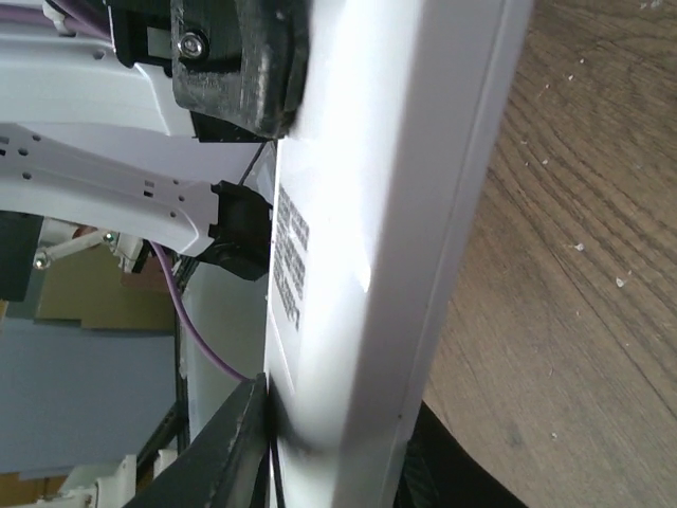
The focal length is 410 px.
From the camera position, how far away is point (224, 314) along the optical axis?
0.704 meters

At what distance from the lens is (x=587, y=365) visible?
248mm

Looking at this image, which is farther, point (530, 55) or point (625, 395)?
point (530, 55)

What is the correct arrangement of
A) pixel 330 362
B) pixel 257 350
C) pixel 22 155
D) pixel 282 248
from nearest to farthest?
pixel 330 362 < pixel 282 248 < pixel 22 155 < pixel 257 350

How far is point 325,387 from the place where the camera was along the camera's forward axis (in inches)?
2.46

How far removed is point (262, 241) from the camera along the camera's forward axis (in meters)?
0.436

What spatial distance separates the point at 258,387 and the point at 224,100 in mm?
60

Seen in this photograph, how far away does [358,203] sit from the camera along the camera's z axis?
0.162ft

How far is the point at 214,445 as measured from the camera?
6.3 cm

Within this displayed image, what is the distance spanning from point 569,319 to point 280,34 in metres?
0.267

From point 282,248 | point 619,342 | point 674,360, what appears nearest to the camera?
point 282,248

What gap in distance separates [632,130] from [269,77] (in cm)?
27.7

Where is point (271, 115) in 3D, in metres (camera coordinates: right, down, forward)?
(-0.010, -0.021, 0.064)

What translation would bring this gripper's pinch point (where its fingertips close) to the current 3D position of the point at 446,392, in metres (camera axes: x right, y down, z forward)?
(0.086, 0.075, 0.231)

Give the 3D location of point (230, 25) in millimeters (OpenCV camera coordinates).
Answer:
(-27, -59, 105)

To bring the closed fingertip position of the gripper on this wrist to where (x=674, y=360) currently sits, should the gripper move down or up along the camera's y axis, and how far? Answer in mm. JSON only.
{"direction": "down", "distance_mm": 22}

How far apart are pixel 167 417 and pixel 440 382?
0.659 m

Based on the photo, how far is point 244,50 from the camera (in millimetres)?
67

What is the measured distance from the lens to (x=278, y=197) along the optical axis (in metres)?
0.084

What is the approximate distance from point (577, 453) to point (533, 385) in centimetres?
4.4

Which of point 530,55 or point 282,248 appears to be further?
point 530,55

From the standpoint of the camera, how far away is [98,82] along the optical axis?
0.725ft

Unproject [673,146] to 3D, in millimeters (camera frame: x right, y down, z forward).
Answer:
(193, -61, 234)

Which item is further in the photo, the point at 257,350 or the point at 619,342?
the point at 257,350

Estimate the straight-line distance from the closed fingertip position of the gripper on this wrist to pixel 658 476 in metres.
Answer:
0.218

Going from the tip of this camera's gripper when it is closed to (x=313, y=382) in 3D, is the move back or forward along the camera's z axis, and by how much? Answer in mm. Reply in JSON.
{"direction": "back", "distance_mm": 31}

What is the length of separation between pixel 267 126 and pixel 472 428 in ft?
0.986
